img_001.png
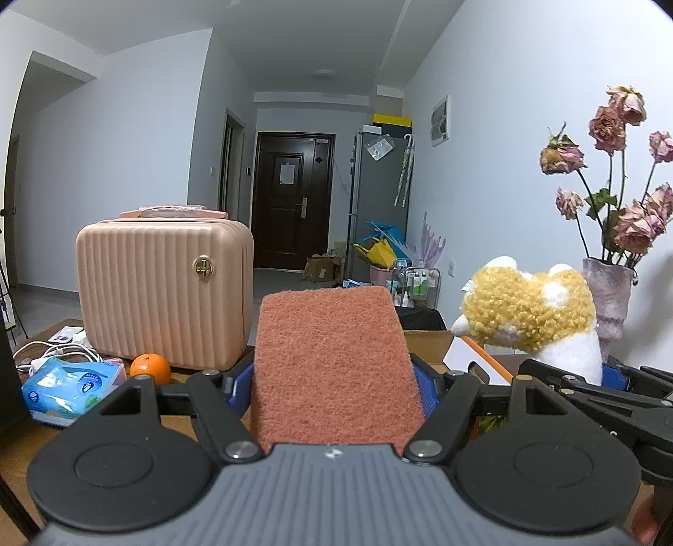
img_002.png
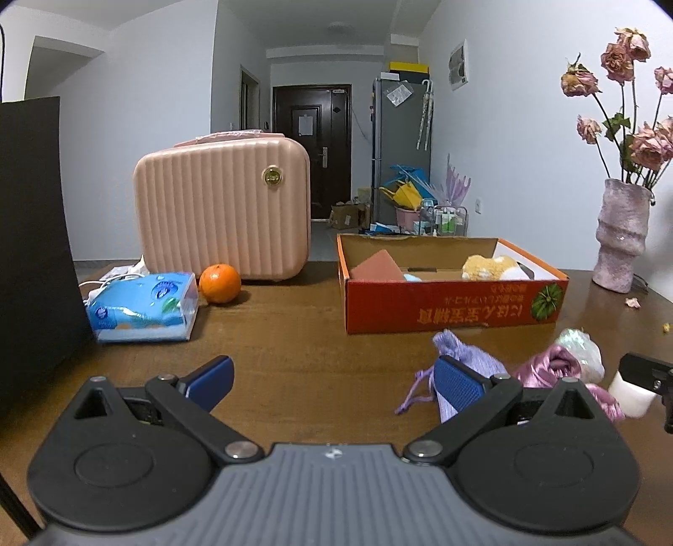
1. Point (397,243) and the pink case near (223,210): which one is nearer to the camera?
pink case near (223,210)
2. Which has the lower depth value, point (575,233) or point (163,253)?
point (163,253)
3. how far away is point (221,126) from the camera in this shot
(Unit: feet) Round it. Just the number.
8
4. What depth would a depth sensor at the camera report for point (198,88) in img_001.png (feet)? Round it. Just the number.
7
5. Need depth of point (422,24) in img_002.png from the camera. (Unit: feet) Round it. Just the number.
8
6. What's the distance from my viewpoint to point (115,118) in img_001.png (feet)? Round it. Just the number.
7
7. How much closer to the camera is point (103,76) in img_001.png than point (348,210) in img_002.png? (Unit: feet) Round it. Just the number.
7
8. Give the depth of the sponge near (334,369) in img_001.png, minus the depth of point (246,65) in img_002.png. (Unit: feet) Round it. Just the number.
-9
